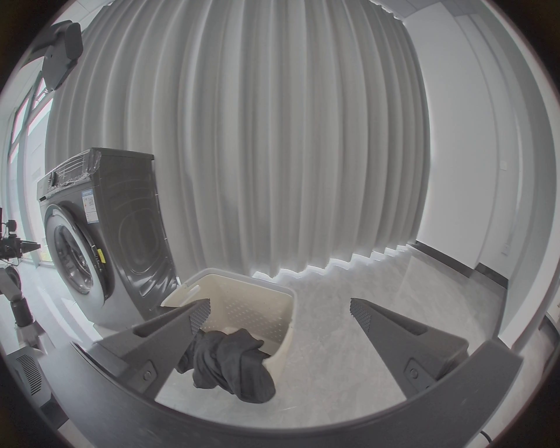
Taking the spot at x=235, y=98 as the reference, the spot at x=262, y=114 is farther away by 0.094 m.
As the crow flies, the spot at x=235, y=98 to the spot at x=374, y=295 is 1.388 m.
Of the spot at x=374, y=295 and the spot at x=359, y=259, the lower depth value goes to the spot at x=374, y=295.
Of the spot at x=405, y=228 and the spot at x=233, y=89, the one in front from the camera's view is the spot at x=233, y=89.
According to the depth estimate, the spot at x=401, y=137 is 0.912 m from the camera.
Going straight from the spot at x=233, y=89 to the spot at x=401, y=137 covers 1.252 m.
